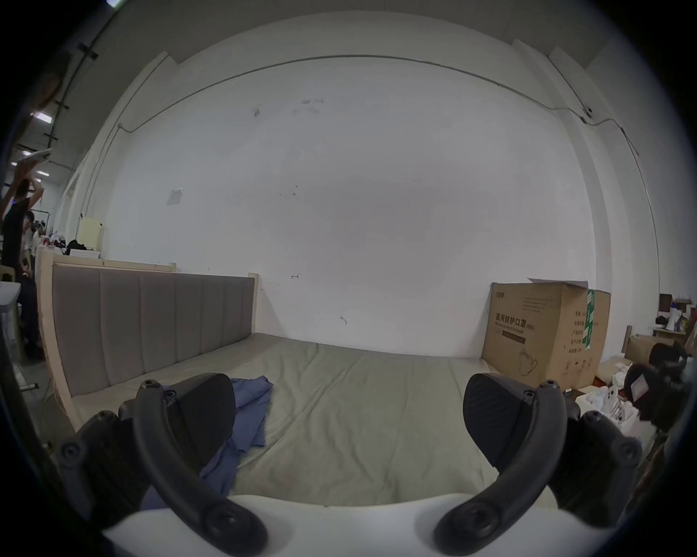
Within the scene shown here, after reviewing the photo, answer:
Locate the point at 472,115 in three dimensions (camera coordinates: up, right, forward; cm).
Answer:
(135.8, 102.7, 114.4)

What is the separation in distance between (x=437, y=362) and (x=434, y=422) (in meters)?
0.582

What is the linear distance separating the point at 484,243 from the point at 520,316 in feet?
1.767

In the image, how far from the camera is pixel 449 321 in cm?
115.0

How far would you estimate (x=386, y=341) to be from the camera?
118.0 cm

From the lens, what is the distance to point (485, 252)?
1135mm

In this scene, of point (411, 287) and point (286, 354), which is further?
point (411, 287)

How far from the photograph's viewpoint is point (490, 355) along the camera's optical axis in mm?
998

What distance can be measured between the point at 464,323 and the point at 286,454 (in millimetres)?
1187

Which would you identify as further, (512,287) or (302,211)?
(302,211)

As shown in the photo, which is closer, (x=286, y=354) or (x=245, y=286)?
(x=286, y=354)

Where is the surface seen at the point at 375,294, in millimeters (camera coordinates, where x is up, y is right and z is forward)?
(-91, 154, 1196)

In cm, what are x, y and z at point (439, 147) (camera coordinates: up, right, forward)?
(93.4, 64.4, 117.9)

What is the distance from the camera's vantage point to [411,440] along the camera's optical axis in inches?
16.10

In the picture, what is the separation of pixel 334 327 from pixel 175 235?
5.201 feet

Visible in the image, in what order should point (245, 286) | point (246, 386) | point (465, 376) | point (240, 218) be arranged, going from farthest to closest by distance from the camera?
1. point (240, 218)
2. point (245, 286)
3. point (465, 376)
4. point (246, 386)

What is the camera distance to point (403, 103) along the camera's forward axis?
3.985 ft

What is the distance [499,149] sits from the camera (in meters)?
1.116

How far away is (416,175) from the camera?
1.193 metres

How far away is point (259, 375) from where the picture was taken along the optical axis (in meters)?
0.678

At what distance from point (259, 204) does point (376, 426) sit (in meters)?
1.415

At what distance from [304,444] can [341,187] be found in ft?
4.268

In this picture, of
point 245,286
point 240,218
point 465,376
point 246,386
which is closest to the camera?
point 246,386
